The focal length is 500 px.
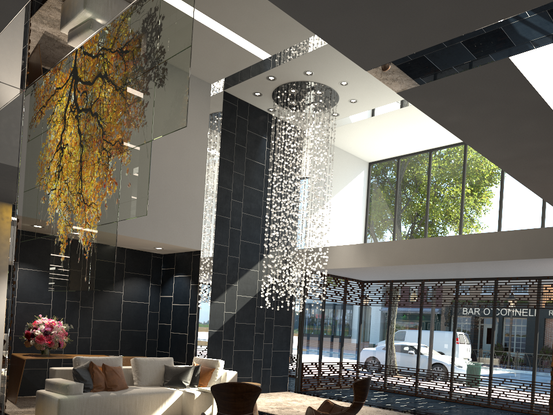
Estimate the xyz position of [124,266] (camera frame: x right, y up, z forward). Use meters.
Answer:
(-2.95, -1.14, 9.71)

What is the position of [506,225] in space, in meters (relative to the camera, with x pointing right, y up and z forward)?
(4.92, -0.39, 10.78)

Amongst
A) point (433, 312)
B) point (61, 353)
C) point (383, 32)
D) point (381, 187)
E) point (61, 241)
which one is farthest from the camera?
point (381, 187)

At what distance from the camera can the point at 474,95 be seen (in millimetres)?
2982

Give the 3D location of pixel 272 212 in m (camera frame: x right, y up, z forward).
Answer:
(-0.08, -0.12, 9.90)

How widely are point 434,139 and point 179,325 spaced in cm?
710

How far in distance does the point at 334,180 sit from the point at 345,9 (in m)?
10.3

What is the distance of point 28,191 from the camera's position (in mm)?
5771

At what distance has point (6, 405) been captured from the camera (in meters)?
7.11

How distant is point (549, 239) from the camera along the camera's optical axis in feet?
26.0

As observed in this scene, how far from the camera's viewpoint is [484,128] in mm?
3393

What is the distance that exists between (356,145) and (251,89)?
3.47 metres

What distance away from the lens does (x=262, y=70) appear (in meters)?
9.59

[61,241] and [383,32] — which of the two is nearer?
[383,32]

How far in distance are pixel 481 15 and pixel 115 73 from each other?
3.23m

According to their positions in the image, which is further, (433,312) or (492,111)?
(433,312)

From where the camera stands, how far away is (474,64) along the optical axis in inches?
106

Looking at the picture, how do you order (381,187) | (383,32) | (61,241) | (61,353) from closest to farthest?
(383,32), (61,241), (61,353), (381,187)

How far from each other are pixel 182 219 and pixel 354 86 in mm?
3988

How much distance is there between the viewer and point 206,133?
9958 mm

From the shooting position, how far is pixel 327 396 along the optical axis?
10.2 meters

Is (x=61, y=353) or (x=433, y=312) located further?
(x=433, y=312)

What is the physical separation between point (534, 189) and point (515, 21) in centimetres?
260
